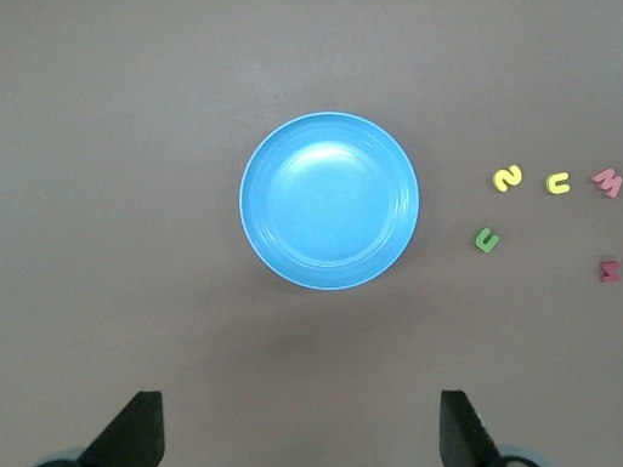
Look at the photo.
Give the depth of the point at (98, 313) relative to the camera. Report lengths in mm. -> 564
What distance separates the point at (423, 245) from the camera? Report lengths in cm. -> 55.3
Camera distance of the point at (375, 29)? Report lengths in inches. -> 20.3
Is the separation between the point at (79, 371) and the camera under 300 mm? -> No.
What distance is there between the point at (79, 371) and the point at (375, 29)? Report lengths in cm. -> 52.8
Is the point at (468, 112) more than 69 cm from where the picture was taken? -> No.
